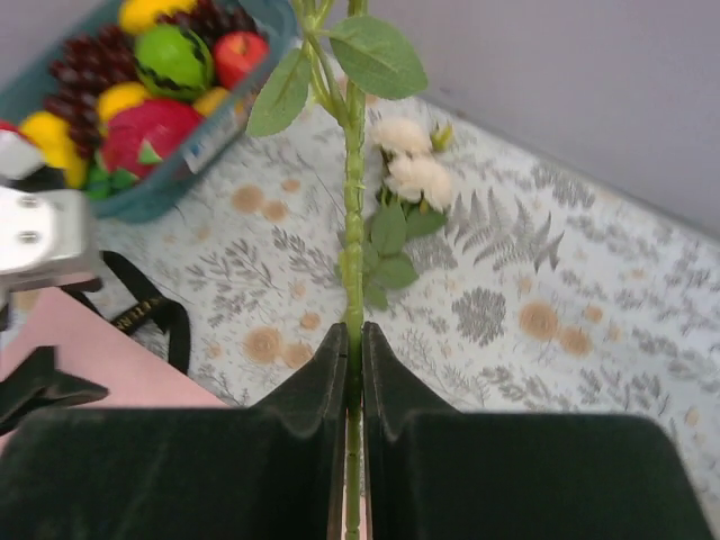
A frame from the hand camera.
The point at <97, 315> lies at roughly 46.7cm from the camera.
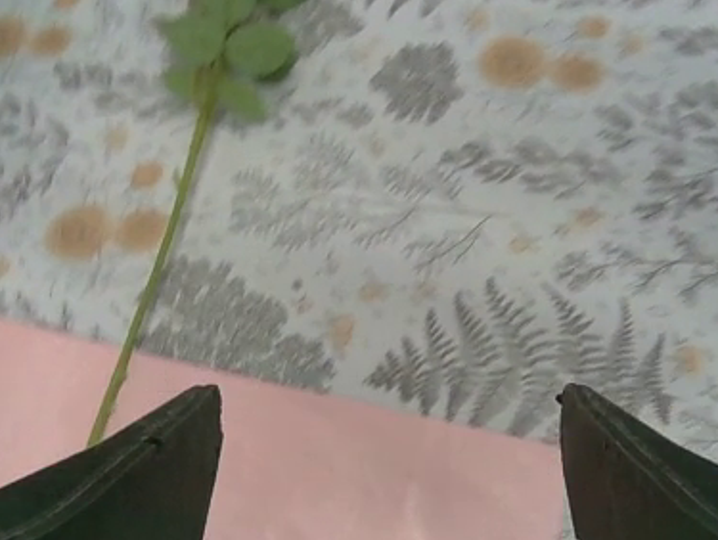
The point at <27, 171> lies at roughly 49.3cm from the camera.
